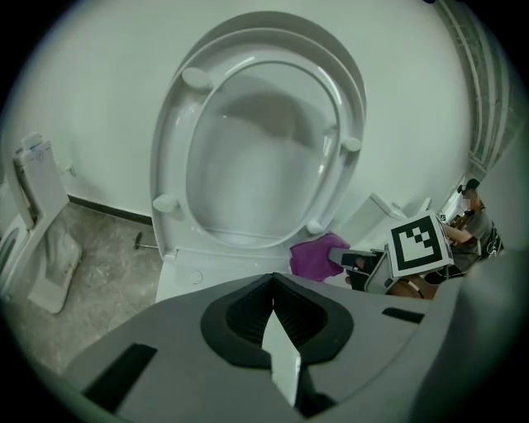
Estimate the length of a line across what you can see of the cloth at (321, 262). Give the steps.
True span ≈ 8.6 cm
Edge pixels: (313, 240), (327, 277)
Span in pixels = √((327 − 313)² + (277 − 240)²) = 40 px
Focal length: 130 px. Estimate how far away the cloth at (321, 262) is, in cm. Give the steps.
Distance = focal length × true span ÷ span in pixels = 130 × 8.6 ÷ 40 = 27.9 cm
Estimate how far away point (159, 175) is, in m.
0.169
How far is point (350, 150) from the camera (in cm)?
19.7
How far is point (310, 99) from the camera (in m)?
0.163
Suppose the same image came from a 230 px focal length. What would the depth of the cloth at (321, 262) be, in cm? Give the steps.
Distance = focal length × true span ÷ span in pixels = 230 × 8.6 ÷ 40 = 49.5 cm
